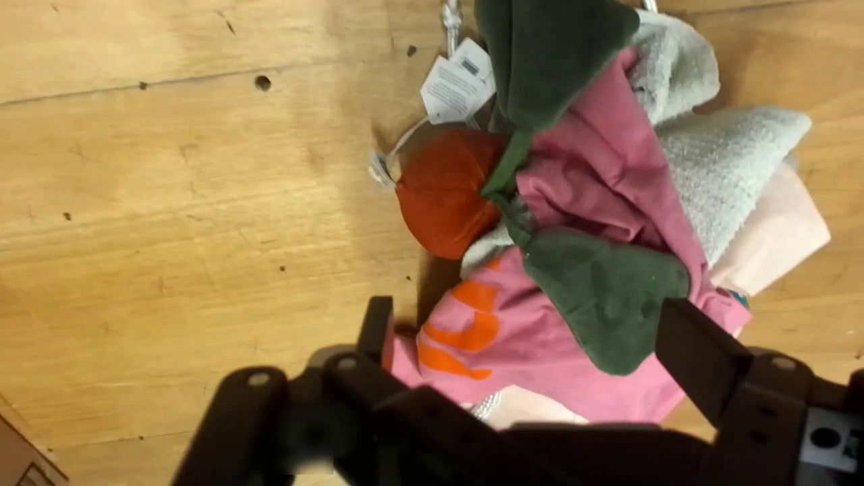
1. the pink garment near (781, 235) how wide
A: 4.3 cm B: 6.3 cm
B
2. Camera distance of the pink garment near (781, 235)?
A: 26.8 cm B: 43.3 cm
A
